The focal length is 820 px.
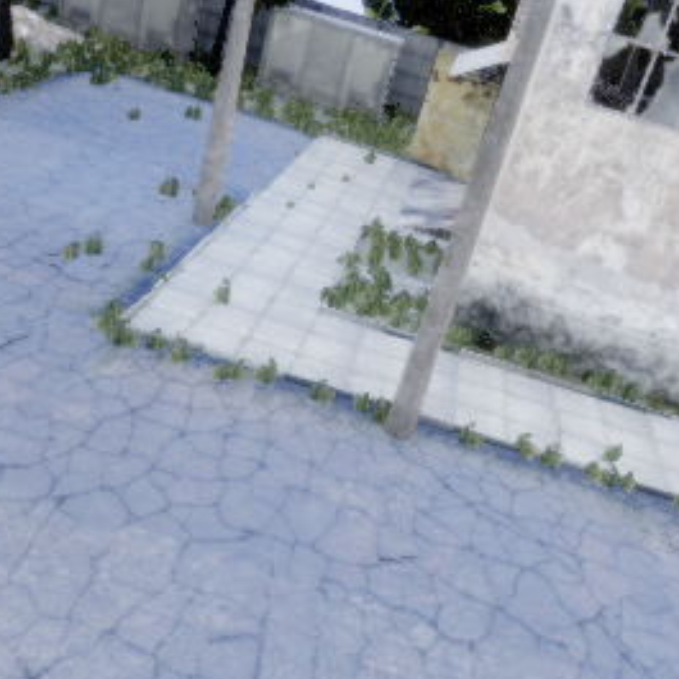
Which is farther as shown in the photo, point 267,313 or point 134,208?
point 134,208

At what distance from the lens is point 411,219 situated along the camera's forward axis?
2394 cm

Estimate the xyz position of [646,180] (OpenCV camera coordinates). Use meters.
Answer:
(5.96, -3.08, 15.41)

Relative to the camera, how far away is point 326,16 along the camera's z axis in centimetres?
3471

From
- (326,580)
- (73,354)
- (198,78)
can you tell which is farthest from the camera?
(198,78)

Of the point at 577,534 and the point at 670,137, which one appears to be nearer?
the point at 577,534

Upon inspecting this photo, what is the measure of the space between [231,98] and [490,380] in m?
8.46

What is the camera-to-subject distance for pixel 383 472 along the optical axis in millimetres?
12566

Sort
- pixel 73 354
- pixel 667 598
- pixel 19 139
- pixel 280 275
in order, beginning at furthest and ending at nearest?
1. pixel 19 139
2. pixel 280 275
3. pixel 73 354
4. pixel 667 598

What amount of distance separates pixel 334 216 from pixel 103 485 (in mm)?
13277

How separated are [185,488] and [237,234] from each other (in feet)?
31.5

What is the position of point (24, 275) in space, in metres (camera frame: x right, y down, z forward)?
(-5.70, -1.21, 15.21)

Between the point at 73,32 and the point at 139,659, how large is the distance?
1285 inches

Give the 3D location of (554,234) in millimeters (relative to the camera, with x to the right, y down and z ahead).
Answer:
(4352, -2134, 16157)

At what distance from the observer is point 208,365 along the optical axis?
14.1 m

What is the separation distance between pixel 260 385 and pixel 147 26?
26239mm

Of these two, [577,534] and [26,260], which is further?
[26,260]

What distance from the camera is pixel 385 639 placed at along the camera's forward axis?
9682mm

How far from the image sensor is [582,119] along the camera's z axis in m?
15.1

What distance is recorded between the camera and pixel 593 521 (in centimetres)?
1281

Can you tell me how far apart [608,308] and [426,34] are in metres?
26.8

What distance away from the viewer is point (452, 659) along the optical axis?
965 centimetres

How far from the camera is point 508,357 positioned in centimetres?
1711
